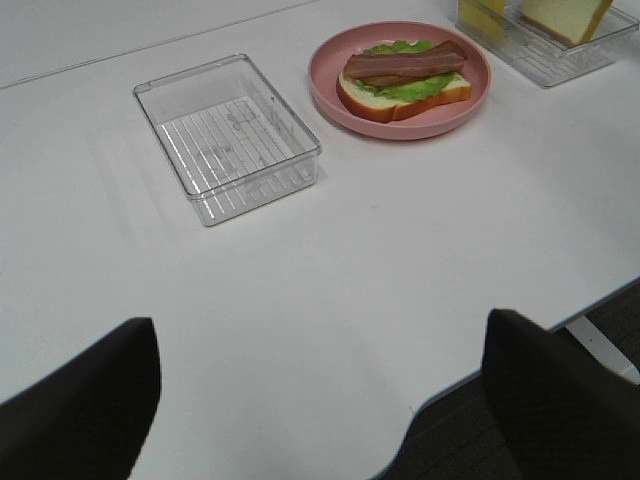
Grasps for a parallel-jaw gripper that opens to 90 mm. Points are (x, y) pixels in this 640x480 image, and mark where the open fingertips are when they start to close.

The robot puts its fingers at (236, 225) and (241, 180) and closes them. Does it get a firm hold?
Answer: Yes

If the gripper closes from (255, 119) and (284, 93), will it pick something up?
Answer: Yes

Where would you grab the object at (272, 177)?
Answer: [[258, 127], [312, 122]]

